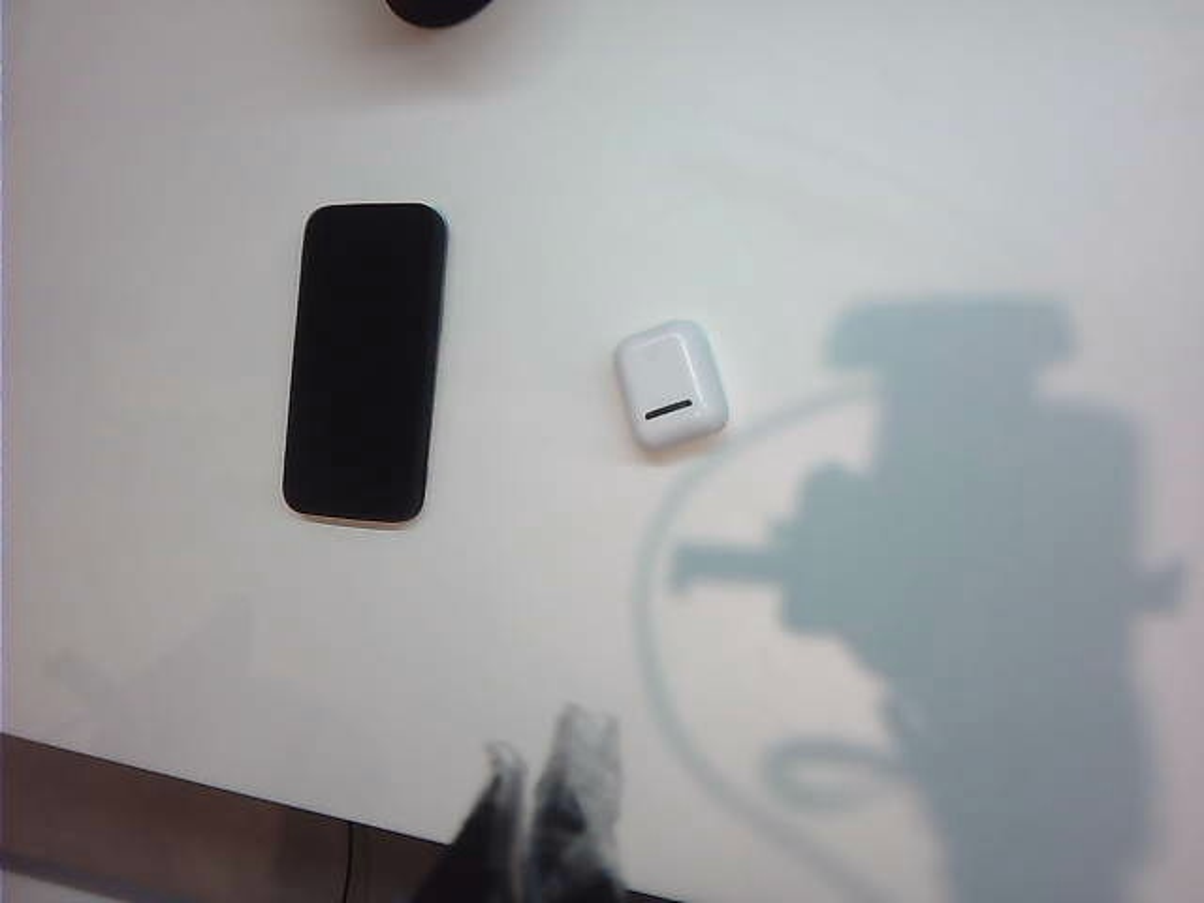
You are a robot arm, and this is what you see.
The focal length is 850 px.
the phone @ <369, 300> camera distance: 44.5 centimetres
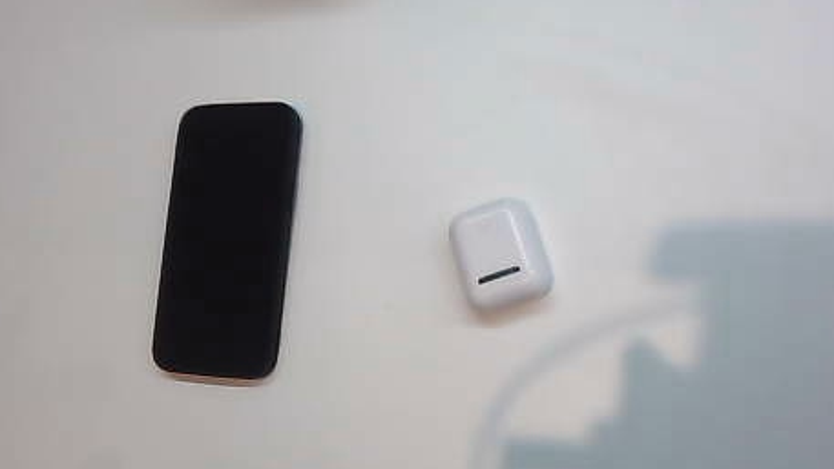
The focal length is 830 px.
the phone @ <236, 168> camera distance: 49.3 centimetres
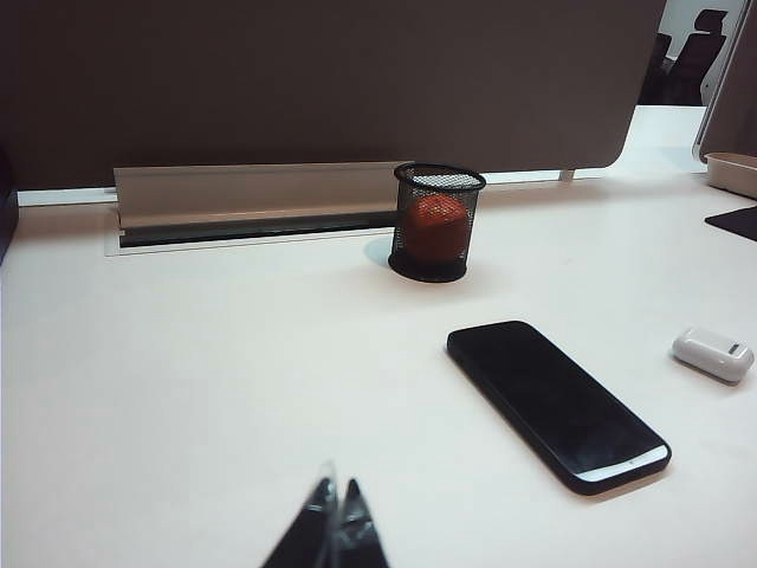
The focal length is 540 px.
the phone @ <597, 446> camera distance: 33.0 centimetres
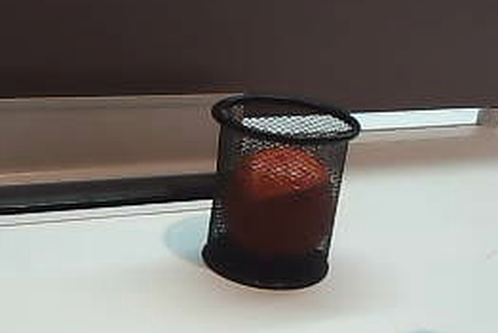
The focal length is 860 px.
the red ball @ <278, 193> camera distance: 51.6 centimetres
